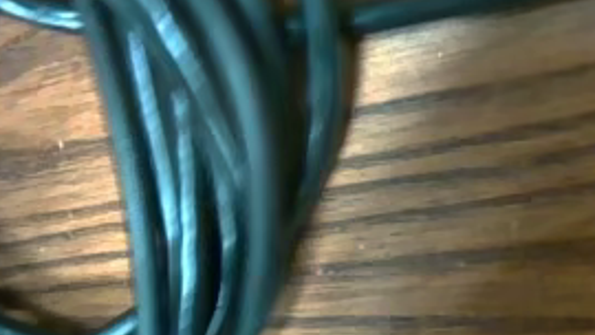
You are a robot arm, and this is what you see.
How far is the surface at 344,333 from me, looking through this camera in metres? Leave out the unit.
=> 0.104
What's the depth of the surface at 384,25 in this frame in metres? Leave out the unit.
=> 0.092
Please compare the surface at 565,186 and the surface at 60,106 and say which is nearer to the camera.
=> surface at 565,186
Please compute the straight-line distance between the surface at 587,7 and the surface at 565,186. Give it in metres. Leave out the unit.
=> 0.021
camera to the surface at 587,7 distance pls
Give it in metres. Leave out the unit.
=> 0.081
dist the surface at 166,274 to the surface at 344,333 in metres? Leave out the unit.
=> 0.027
